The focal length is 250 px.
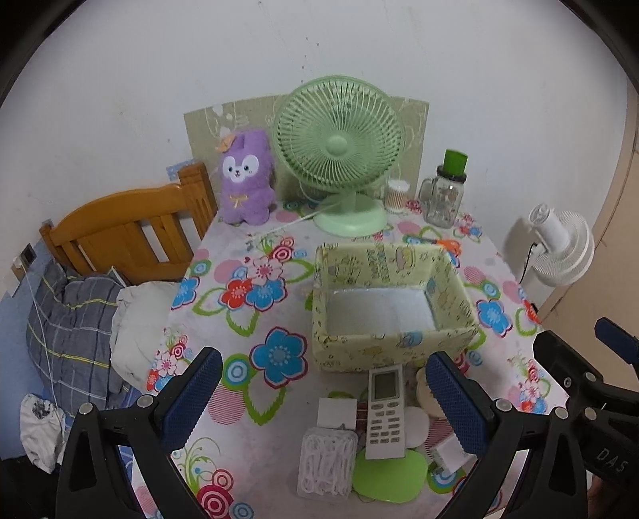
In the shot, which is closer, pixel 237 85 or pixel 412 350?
pixel 412 350

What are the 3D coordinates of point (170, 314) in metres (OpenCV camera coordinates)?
(-0.275, 0.064, 0.381)

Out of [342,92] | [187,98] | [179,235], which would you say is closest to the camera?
[342,92]

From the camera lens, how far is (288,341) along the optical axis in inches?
13.76

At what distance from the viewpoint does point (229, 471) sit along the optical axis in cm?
21.6

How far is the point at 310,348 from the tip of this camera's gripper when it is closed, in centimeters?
22.1

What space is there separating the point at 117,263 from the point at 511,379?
1.19 metres

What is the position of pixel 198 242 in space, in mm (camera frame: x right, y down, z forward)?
(-394, -118, 702)

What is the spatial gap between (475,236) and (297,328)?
0.48 m

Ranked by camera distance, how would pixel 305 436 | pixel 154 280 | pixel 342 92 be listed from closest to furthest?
pixel 305 436 < pixel 342 92 < pixel 154 280

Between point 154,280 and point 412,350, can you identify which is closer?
point 412,350

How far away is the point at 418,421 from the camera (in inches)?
9.65

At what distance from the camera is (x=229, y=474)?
8.39 inches

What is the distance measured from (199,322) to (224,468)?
23.6 centimetres

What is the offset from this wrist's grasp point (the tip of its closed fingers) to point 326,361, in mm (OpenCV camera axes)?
(5, 61, 146)

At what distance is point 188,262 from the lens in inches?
28.87

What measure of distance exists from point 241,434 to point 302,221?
1.488 feet

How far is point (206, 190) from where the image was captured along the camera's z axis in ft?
1.83

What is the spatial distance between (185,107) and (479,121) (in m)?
0.75

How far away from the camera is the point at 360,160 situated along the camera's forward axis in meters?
0.35

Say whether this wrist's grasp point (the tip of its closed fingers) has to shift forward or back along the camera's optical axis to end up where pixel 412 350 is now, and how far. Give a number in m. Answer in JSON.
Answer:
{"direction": "forward", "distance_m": 0.125}

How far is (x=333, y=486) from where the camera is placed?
19.8 centimetres

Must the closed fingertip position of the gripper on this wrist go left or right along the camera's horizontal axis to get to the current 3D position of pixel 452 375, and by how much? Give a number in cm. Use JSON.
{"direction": "right", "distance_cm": 5.4}

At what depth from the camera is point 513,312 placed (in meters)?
0.36

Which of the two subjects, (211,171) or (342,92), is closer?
(342,92)

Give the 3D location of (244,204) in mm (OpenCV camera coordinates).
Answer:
(-175, -168, 513)

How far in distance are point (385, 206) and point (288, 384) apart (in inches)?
18.84
